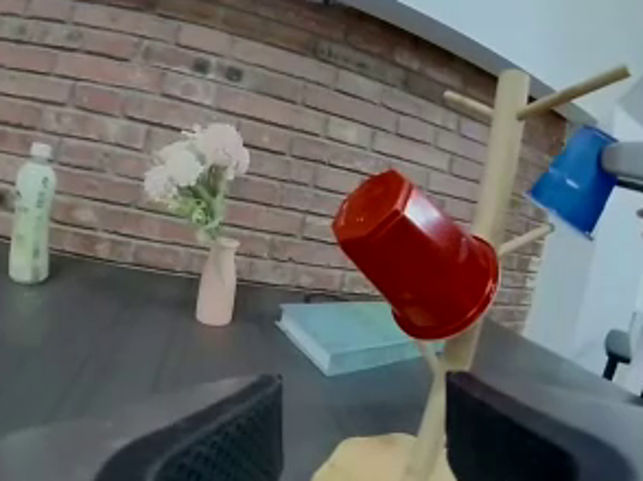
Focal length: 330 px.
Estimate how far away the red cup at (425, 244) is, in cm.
16.3
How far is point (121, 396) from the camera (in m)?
0.254
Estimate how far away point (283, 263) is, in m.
0.731
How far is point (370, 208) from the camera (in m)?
0.157
